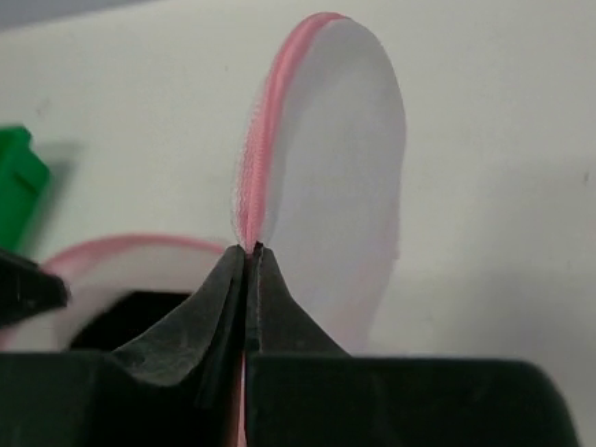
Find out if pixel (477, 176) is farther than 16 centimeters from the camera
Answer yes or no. Yes.
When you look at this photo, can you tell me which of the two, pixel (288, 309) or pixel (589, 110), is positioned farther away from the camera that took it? Pixel (589, 110) lies farther out.
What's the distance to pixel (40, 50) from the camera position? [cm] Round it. It's roughly 70 centimeters from the lens.
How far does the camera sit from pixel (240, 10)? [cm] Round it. 60 centimeters, roughly.
